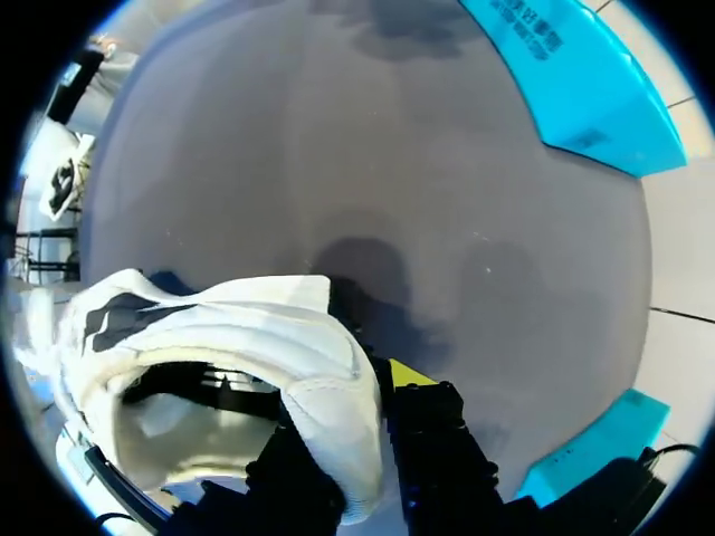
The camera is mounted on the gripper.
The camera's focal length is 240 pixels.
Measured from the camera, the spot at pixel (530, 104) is 6 inches away.
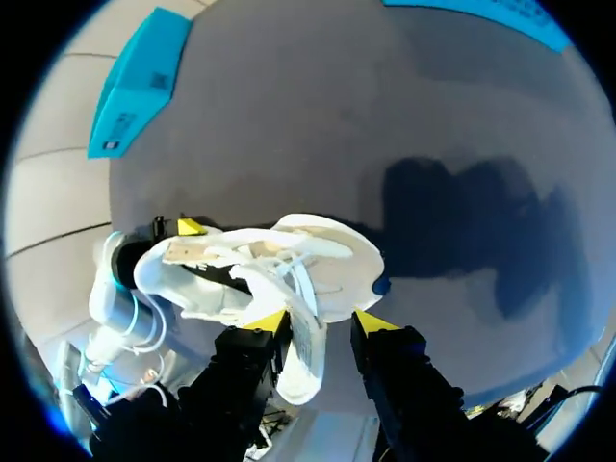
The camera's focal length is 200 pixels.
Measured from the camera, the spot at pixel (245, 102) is 8 inches away.
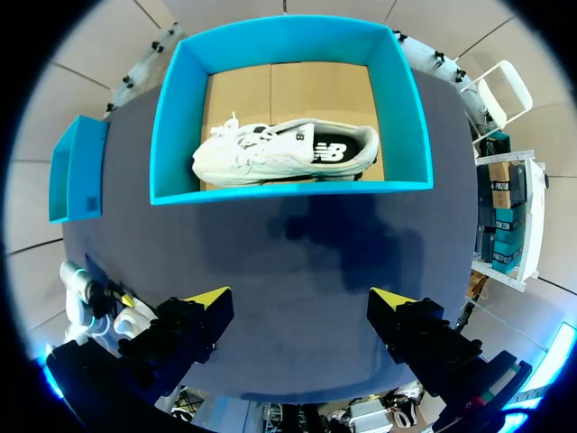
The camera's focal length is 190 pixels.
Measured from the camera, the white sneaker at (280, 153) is 9 inches away.
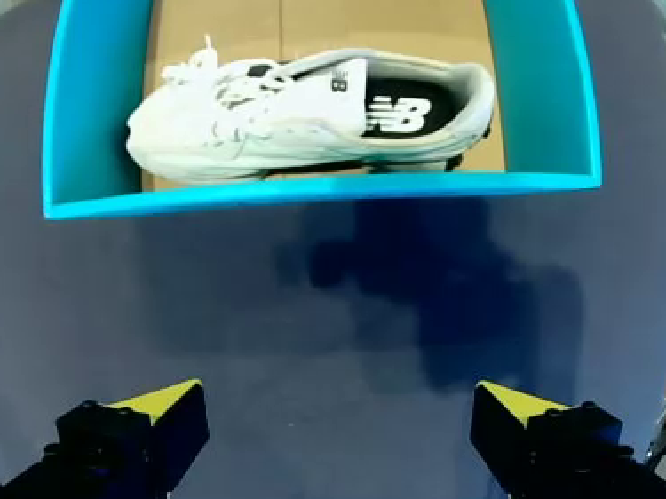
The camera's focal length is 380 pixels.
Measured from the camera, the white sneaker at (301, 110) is 9 inches away.
